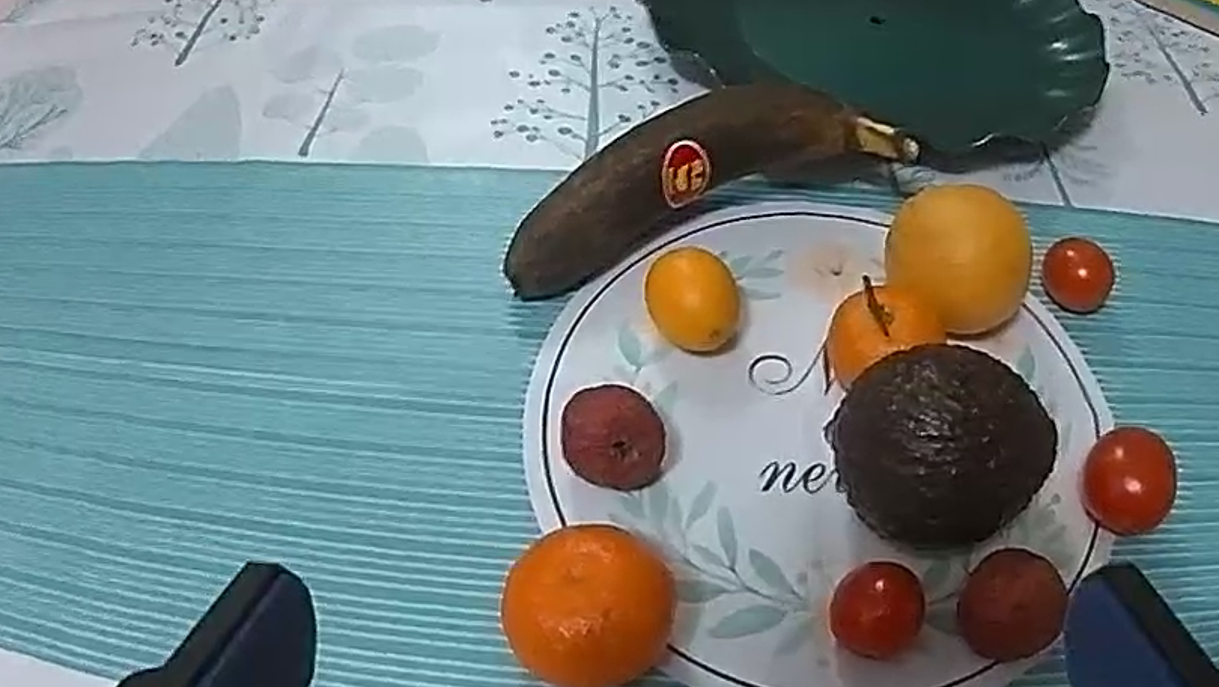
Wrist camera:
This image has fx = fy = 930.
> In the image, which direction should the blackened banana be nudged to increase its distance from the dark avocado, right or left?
left
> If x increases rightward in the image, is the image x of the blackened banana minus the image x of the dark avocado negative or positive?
negative
